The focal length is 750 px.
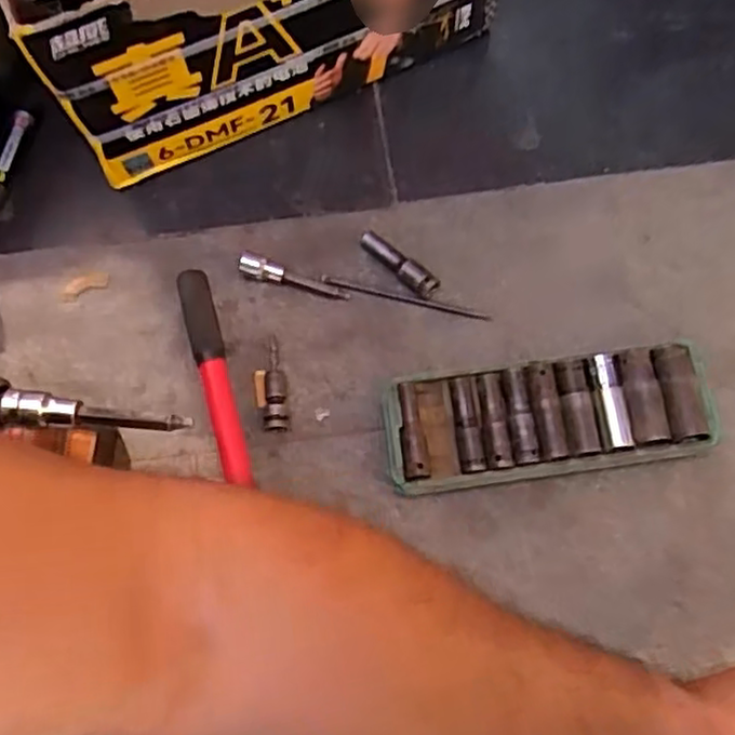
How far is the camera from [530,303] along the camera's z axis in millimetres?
657

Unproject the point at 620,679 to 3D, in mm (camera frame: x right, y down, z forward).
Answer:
(118, 145, 347)

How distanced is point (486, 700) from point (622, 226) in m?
0.490

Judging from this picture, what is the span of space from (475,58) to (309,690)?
637mm

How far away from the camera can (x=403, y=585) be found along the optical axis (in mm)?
286

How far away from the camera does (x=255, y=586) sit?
0.855 feet

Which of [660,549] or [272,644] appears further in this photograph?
[660,549]

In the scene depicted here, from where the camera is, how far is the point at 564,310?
0.655 meters

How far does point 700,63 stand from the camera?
728 millimetres

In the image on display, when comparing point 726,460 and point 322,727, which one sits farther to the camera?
point 726,460

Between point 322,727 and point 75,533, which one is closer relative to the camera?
point 75,533

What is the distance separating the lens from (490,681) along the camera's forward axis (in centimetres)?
30.3

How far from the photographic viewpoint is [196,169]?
0.709 metres

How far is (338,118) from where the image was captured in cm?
71.1

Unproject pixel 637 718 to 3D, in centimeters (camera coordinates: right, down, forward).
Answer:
(12.4, 16.1, 34.2)

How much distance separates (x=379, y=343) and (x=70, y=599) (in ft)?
1.534

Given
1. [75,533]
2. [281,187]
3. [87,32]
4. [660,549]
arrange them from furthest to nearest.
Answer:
1. [281,187]
2. [660,549]
3. [87,32]
4. [75,533]

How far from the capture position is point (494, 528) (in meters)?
0.613

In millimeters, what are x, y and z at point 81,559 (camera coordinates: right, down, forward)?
(-80, 53, 208)

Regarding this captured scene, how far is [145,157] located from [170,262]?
9.6 centimetres

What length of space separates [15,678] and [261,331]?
0.471 meters

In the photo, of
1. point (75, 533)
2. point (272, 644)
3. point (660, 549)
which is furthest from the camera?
point (660, 549)

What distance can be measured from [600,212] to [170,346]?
1.329 feet
